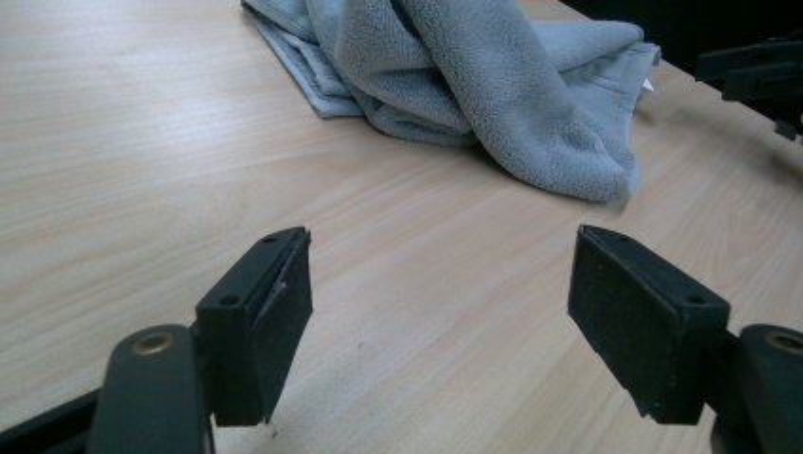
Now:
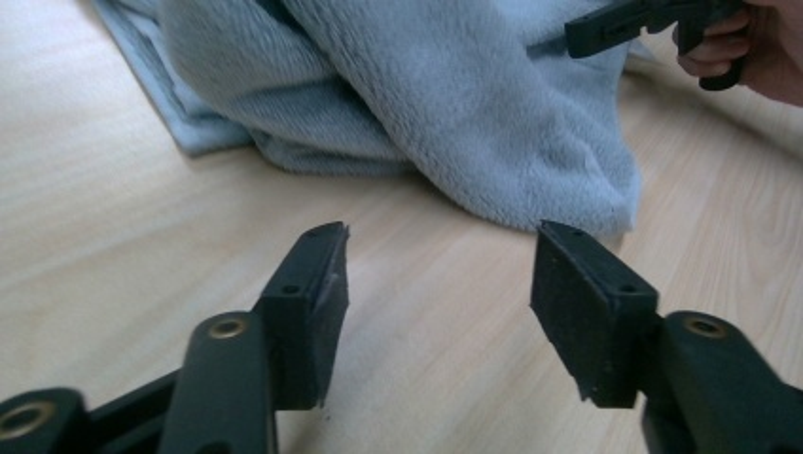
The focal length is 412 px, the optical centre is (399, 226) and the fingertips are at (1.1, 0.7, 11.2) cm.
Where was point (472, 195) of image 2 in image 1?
[513, 157]
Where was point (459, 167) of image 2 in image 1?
[505, 134]
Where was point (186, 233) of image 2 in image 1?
[322, 159]
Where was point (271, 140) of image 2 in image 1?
[380, 110]
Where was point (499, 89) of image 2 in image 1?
[534, 84]
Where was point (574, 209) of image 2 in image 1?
[586, 173]
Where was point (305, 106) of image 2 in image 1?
[409, 85]
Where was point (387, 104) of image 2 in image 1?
[463, 83]
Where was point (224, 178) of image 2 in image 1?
[344, 133]
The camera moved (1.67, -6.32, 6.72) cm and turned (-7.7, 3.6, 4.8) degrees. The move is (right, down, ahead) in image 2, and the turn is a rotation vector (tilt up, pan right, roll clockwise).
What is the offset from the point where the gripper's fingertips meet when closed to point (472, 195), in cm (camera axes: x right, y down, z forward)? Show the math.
Same point in image 1: (513, 157)
Lens distortion: small
Corrected for the turn = (513, 157) rotated by (7.7, -3.6, -4.8) degrees = (480, 91)
Shift in y = 91 − 195 = -104 px
Pixels from centre = 91 − 226 = -135 px
Depth = (focal length × move down − pixels from centre × move ahead) / shift = (412 × (-6.32) − (-135) × 6.72) / (-104) = (-2603.84 − (-907.2)) / (-104) = -1696.64 / (-104) = 16.3 cm
Right of the camera = (x − centre x) × depth / focal length = (472 − 399) × 16.3 / 412 = 2.9 cm
Down from the camera = (y − centre y) × depth / focal length = (195 − 226) × 16.3 / 412 = -1.2 cm
Offset = (right, down, depth) − fingertips = (2.9, -1.2, 16.3) − (1.1, 0.7, 11.2) = (1.8, -1.9, 5.1) cm
Is that point where the fingertips would close? no
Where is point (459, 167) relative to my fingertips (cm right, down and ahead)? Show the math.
Same point in image 1: (505, 134)
Lens distortion: small
Corrected for the turn = (505, 134) rotated by (7.7, -3.6, -4.8) degrees = (471, 68)
Shift in y = 68 − 167 = -99 px
Pixels from centre = 68 − 226 = -158 px
Depth = (focal length × move down − pixels from centre × move ahead) / shift = (412 × (-6.32) − (-158) × 6.72) / (-99) = (-2603.84 − (-1061.76)) / (-99) = -1542.08 / (-99) = 15.6 cm
Right of the camera = (x − centre x) × depth / focal length = (459 − 399) × 15.6 / 412 = 2.3 cm
Down from the camera = (y − centre y) × depth / focal length = (167 − 226) × 15.6 / 412 = -2.2 cm
Offset = (right, down, depth) − fingertips = (2.3, -2.2, 15.6) − (1.1, 0.7, 11.2) = (1.2, -2.9, 4.4) cm
Is that point where the fingertips would close? no
